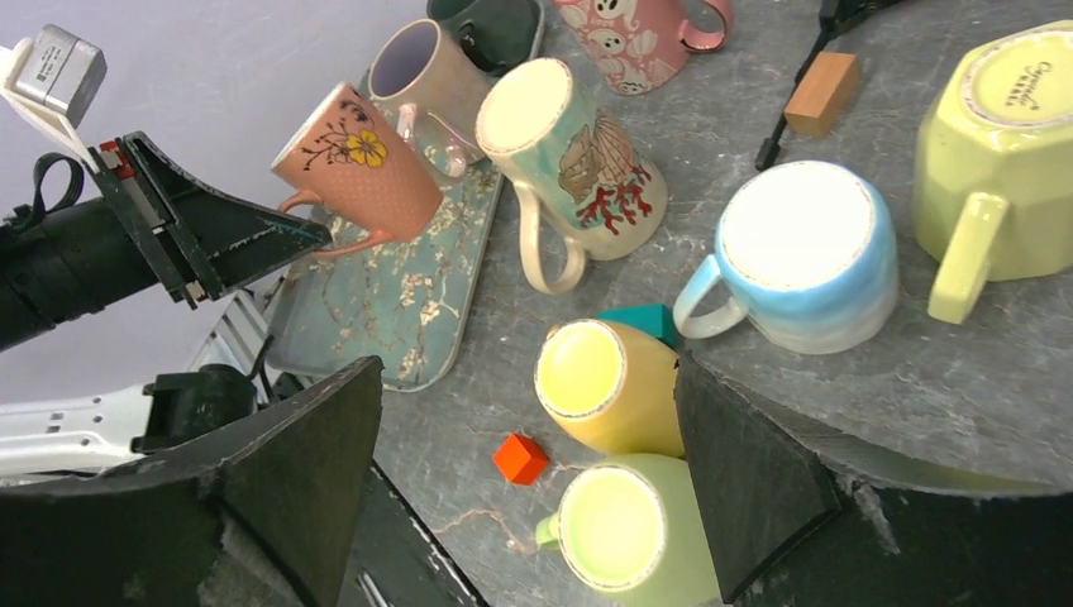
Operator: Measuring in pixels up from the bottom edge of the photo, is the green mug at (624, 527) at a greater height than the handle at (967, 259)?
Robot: no
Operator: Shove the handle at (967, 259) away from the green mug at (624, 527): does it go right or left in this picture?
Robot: right
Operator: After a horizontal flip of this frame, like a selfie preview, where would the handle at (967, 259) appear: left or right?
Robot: left
